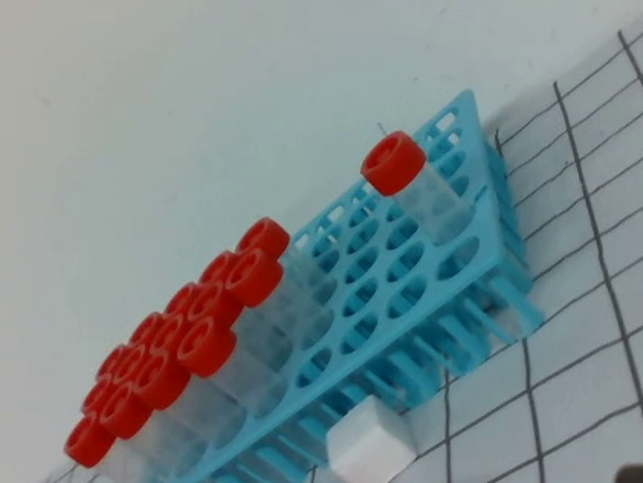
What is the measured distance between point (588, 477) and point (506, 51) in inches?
12.61

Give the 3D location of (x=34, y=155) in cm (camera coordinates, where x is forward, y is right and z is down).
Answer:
(65.8, -20.4, -6.1)

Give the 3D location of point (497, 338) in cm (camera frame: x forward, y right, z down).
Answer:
(45.2, 8.6, 4.8)

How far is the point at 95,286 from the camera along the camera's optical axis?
2.348ft

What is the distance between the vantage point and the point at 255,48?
1.986ft

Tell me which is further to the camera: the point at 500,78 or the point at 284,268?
the point at 500,78

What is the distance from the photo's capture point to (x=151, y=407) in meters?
0.473

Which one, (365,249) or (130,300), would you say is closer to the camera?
(365,249)

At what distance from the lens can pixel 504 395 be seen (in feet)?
1.377

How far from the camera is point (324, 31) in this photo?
59.6cm

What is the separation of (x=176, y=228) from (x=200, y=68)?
12.7 centimetres

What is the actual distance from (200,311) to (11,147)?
0.829 feet

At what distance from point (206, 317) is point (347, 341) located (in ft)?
0.235

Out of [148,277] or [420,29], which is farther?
[148,277]

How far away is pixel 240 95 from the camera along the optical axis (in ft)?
2.043

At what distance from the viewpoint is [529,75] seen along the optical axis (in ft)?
1.965

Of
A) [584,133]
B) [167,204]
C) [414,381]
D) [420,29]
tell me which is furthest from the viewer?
[167,204]

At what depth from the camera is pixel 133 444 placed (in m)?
0.486

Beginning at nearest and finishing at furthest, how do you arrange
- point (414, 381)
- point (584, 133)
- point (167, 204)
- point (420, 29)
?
point (414, 381), point (584, 133), point (420, 29), point (167, 204)

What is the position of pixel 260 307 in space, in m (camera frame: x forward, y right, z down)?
(0.470, -0.031, 0.034)

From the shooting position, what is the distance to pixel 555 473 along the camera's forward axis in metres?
0.364

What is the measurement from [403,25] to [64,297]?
13.33 inches

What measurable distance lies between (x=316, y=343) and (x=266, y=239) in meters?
0.061
